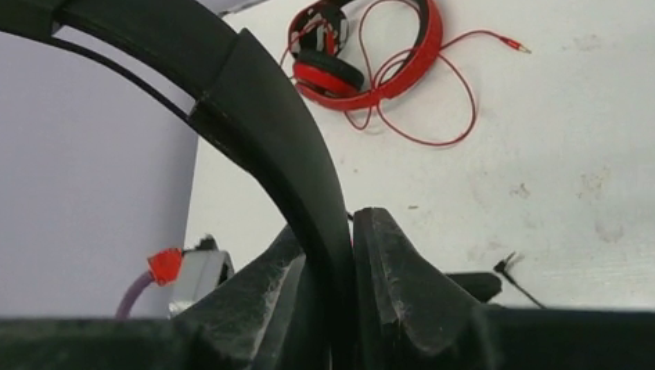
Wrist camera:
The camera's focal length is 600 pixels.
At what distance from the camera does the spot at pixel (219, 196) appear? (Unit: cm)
87.5
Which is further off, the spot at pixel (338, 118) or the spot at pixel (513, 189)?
spot at pixel (338, 118)
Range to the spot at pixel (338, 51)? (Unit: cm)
77.6
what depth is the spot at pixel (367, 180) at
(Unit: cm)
71.1
